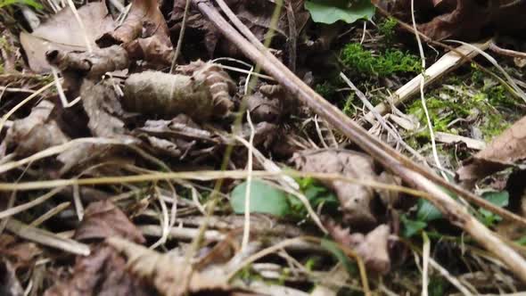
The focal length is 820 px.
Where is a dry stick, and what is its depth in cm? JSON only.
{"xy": [430, 77], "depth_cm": 35.4}
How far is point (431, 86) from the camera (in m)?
0.357
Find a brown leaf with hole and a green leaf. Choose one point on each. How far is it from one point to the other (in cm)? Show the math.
Brown leaf with hole: pixel (344, 189), depth ≈ 27.5 cm
Green leaf: pixel (260, 199), depth ≈ 27.9 cm
Difference in the image plane ≈ 2.8 cm
Depth difference = 27.9 − 27.5 = 0.4 cm
Straight-line distance = √(difference in the image plane² + depth difference²) = √(2.8² + 0.4²) = 2.8 cm
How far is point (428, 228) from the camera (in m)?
0.278
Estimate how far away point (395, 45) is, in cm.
37.7
